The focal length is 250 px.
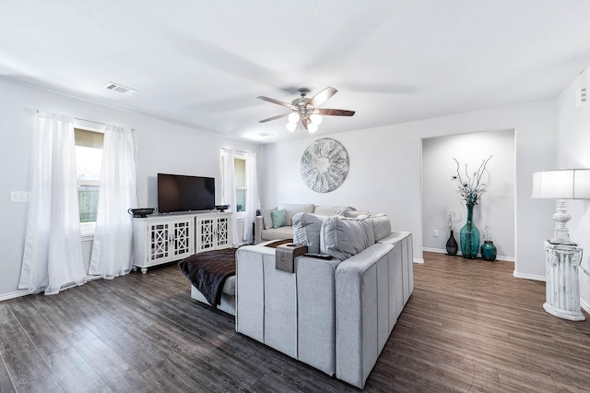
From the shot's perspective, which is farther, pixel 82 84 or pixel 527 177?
pixel 527 177

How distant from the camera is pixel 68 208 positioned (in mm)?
3205

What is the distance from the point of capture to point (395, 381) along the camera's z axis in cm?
156

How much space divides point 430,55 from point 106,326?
3.84 metres

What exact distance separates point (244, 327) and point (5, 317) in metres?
2.38

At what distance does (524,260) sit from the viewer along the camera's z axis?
3.48 metres

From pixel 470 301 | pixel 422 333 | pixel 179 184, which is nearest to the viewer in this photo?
pixel 422 333

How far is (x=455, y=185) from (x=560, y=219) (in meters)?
2.42

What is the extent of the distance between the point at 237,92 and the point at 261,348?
9.13 feet

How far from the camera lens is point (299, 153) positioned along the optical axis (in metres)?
5.61

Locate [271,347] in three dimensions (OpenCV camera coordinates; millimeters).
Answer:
(-179, 1148, 1890)

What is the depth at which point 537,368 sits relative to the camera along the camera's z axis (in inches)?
65.9

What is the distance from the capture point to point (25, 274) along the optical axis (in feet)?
9.55

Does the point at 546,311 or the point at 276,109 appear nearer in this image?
the point at 546,311

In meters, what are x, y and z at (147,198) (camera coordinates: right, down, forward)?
(-2.45, 0.04, 4.11)

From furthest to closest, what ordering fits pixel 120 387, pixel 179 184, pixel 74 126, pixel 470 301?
pixel 179 184, pixel 74 126, pixel 470 301, pixel 120 387

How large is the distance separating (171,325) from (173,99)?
9.01ft

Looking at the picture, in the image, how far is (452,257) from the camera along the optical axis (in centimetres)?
455

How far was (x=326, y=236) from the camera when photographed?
5.87ft

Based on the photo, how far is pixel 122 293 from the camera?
296 cm

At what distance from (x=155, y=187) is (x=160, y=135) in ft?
2.99

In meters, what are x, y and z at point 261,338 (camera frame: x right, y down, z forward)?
(-0.26, 1.10, 1.92)

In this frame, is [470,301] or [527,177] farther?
[527,177]
